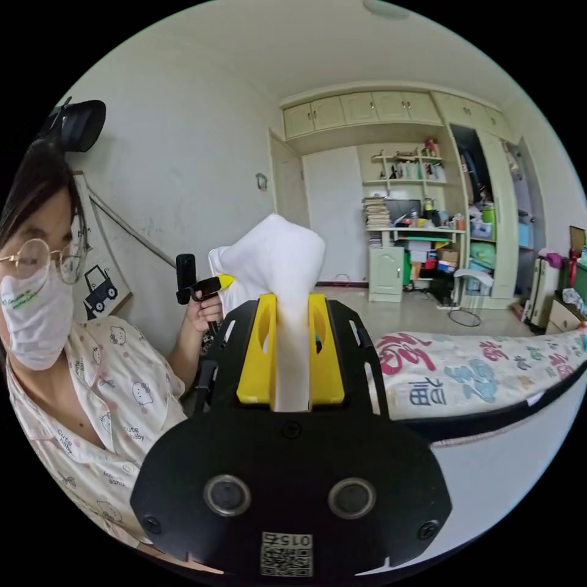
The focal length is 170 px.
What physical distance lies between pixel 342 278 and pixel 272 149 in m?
1.963

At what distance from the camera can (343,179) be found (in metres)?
2.033

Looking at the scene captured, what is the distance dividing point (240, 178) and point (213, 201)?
0.377m

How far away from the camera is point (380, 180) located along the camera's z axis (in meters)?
1.735

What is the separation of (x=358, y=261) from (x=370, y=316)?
102.5cm

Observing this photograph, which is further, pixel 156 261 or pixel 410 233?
pixel 410 233

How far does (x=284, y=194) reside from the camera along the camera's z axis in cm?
178.3

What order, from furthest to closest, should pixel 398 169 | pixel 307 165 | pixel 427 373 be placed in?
pixel 307 165 > pixel 398 169 > pixel 427 373

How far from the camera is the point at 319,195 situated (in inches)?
88.65

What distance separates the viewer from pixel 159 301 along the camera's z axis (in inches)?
29.49

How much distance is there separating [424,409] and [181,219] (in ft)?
4.157

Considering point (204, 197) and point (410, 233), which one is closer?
point (204, 197)

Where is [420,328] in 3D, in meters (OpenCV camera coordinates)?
(1.081, 0.265, 1.248)

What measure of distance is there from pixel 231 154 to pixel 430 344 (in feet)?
5.437

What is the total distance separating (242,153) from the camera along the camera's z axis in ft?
3.689

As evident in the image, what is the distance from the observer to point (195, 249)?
92.3 centimetres

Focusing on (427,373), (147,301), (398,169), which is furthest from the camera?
(398,169)

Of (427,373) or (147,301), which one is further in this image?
(147,301)

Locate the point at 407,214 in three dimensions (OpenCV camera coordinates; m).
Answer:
(1.279, -0.927, 1.589)

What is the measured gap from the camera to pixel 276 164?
5.140ft

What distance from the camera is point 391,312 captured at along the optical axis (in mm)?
1611

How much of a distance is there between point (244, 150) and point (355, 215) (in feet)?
5.302

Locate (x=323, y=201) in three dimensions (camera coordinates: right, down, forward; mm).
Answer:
(414, -1374, 2264)
